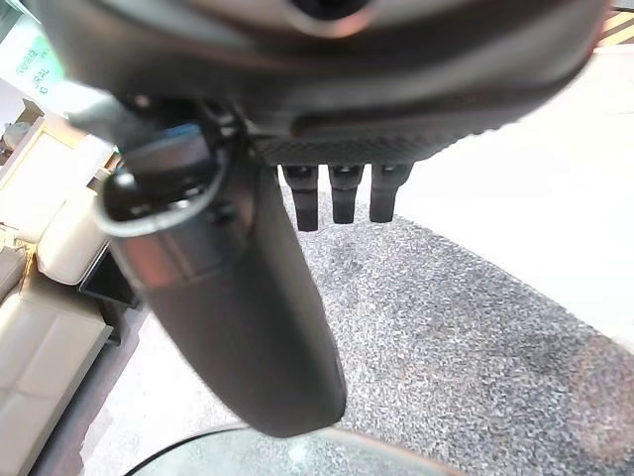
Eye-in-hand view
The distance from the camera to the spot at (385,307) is 415 mm.
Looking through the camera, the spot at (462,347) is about 332 mm away.
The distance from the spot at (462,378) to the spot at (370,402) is 115 mm.
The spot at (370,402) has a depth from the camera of 370 mm.
